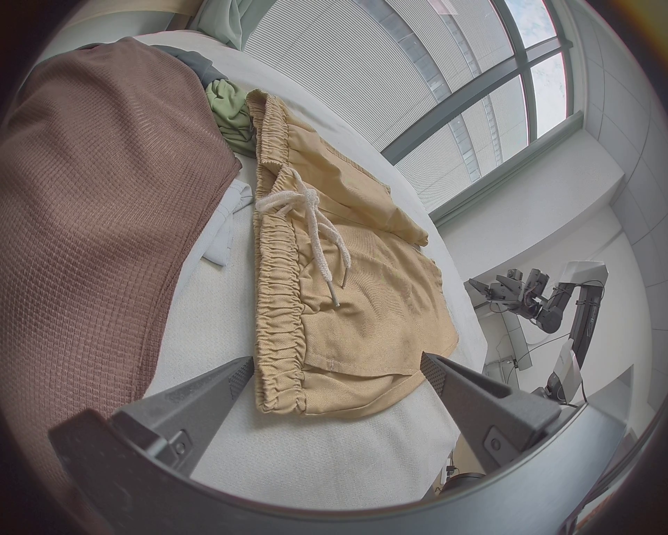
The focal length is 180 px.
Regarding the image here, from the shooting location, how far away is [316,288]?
0.136 m

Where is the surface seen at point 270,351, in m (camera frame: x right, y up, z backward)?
(-0.036, -0.047, -0.094)

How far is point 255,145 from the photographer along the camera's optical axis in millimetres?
176

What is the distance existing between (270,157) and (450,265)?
3.159 ft

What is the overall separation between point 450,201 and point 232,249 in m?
2.224

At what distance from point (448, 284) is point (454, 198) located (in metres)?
1.669

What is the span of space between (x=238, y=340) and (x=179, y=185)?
0.100m

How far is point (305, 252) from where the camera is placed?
14.4 centimetres

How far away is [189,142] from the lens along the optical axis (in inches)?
3.72

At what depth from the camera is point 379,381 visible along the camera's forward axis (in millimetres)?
146

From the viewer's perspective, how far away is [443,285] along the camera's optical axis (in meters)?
0.495

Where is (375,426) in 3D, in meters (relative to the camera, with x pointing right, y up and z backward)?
(0.037, -0.140, -0.126)

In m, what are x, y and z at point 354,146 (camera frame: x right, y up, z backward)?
(0.073, 0.438, -0.574)

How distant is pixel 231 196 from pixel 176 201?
0.052 m

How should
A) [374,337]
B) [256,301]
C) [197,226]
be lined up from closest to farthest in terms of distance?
[197,226] < [256,301] < [374,337]

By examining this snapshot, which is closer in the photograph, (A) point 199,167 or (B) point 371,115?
(A) point 199,167

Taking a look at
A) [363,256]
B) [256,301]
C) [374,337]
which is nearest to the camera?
[256,301]

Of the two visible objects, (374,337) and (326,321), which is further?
(374,337)

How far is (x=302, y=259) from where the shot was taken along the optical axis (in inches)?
5.55

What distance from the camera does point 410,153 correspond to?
1.260m

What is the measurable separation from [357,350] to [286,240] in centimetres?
11.0

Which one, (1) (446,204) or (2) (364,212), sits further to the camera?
(1) (446,204)

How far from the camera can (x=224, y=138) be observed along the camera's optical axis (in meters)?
0.151
